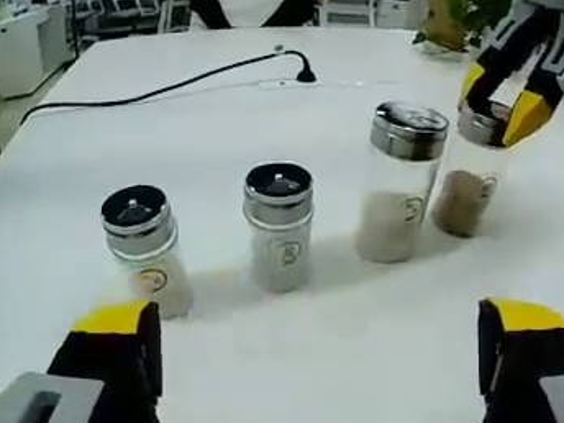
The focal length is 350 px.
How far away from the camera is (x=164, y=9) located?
2.752 m

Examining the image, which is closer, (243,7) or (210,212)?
(210,212)

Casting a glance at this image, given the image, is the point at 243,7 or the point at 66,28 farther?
the point at 66,28

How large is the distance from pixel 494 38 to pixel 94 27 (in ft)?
16.075

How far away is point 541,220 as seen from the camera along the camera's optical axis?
307mm

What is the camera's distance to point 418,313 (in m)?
0.235

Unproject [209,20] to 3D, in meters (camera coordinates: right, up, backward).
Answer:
(-0.290, 0.690, -1.118)

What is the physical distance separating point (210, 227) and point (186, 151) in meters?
0.142

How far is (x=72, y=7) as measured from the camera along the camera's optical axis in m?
2.574

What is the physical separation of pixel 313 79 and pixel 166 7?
2959mm

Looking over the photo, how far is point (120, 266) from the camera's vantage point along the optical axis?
0.642 ft

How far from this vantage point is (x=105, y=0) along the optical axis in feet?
11.437

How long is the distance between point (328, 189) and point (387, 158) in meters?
0.138

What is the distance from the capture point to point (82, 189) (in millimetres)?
341

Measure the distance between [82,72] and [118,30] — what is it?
13.192ft

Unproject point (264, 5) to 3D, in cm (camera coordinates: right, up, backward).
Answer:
(-8.0, 73.5, -108.9)

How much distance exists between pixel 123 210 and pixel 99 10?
4.807 meters

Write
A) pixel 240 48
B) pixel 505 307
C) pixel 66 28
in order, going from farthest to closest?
pixel 66 28 → pixel 240 48 → pixel 505 307

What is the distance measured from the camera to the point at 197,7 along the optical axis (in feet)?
3.614

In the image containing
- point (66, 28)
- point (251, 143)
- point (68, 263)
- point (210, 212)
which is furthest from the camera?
point (66, 28)

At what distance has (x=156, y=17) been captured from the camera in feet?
11.689

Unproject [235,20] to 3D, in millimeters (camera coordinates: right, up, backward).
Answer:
(-188, 684, -1113)
